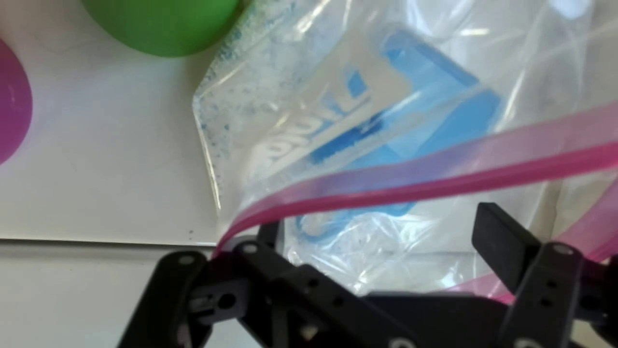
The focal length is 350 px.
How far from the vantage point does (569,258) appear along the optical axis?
11.0 centimetres

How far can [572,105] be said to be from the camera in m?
0.317

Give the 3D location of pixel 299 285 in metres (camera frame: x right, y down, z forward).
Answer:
(-0.003, 0.028, 0.089)

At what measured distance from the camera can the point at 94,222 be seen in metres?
0.182

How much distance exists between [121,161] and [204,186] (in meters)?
0.044

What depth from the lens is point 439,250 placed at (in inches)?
11.44

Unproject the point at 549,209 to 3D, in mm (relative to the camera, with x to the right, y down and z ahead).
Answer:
(222, 32, 331)

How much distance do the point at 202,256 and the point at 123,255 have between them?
10.8 cm

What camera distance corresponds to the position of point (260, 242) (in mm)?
118

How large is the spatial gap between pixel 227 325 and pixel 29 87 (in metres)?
0.164

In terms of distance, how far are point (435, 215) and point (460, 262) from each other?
0.056 meters

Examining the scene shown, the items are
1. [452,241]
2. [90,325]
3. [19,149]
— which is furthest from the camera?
[452,241]

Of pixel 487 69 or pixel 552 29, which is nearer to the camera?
pixel 487 69

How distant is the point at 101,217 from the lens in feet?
0.601

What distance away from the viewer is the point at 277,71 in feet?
0.602

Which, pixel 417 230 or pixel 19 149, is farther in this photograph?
pixel 417 230

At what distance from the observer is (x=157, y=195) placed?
192 mm

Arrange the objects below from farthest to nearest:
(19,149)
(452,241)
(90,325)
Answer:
(452,241)
(90,325)
(19,149)

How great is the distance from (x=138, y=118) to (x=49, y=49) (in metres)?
0.047

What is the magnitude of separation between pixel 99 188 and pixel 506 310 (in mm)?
184

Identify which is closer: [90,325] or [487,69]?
[90,325]

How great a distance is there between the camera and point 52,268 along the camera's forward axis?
178 millimetres

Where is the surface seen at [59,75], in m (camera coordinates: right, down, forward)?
(-0.118, -0.047, 0.166)
